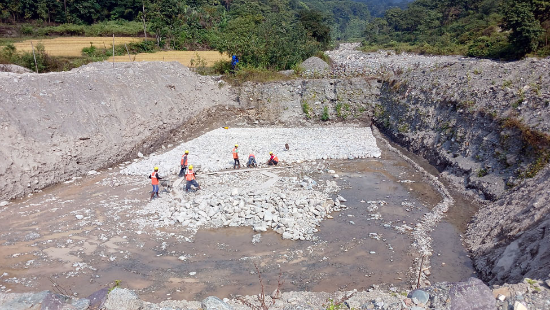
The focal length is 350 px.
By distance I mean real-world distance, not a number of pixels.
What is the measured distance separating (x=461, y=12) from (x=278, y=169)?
5415 centimetres

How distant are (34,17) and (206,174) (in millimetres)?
45807

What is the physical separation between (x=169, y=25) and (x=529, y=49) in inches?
1363

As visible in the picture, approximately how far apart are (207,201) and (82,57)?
23.8 meters

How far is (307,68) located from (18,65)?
1989 centimetres

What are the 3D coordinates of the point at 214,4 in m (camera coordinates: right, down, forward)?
(-11.81, -29.20, 67.02)

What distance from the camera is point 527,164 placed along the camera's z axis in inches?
464

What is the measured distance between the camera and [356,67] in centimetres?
2821

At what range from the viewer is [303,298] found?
7.04 meters

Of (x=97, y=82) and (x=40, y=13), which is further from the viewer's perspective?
(x=40, y=13)

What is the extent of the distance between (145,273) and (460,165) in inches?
484

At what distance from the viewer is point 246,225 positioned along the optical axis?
36.7 feet

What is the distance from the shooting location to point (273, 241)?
407 inches

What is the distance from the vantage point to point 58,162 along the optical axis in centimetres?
1407

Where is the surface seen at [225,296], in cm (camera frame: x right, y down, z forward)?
(-114, 329, 803)

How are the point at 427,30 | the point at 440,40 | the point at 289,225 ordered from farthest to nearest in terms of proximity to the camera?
the point at 427,30 > the point at 440,40 > the point at 289,225

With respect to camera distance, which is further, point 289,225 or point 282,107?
point 282,107

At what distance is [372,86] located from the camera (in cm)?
2407

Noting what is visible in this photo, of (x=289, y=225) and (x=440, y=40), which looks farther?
(x=440, y=40)

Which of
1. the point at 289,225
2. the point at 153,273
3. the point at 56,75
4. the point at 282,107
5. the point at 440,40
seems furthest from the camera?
the point at 440,40

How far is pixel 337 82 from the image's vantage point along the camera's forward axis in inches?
949

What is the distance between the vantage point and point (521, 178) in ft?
37.7

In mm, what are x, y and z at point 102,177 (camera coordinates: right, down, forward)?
(-7361, 967, 14768)
